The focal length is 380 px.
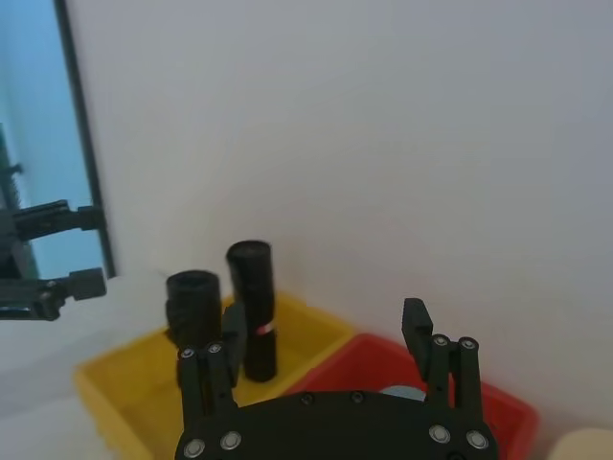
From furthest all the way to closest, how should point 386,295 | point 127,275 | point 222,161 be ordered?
point 127,275 > point 222,161 > point 386,295

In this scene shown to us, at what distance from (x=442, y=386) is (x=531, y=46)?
0.26 m

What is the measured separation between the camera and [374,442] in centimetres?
9.7

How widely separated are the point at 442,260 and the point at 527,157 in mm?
115

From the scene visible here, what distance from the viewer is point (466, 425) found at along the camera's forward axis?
10.2 centimetres

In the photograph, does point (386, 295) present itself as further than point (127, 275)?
No

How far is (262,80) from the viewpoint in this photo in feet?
1.44

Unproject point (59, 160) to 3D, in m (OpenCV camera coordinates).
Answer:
(-0.611, -0.171, 0.917)

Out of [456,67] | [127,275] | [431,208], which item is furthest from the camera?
[127,275]

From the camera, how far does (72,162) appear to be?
87.2 centimetres

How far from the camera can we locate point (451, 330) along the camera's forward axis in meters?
0.36

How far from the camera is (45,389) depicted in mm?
420

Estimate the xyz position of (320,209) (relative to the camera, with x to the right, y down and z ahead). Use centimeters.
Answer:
(1.4, -2.4, 43.3)

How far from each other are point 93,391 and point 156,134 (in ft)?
1.33

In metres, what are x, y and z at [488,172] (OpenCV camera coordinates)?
(0.148, -0.048, 0.307)

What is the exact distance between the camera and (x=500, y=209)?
30.9cm

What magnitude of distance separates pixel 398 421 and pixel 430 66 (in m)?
0.30

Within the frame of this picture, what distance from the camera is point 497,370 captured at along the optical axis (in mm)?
343

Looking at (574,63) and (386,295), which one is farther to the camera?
(386,295)

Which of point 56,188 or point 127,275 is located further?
point 56,188

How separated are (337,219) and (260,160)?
0.13 m

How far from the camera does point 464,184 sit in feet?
1.06

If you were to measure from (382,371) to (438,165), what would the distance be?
0.697ft
